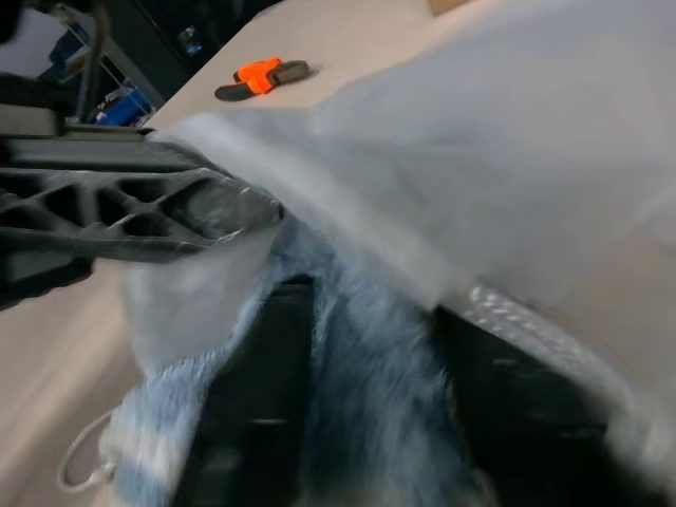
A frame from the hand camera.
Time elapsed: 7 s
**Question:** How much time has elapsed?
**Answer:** 7 seconds have elapsed.

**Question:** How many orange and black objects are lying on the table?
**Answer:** There is one orange and black object on the table.

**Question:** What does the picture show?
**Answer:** A blurry close-up shows black gripper parts by a fuzzy blue item and a translucent whitish bag or sheet, with an orange and black object on the pale table behind.

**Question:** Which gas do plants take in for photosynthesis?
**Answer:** Plants take in carbon dioxide for photosynthesis.

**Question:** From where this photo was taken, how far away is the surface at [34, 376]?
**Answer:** 0.288 m.

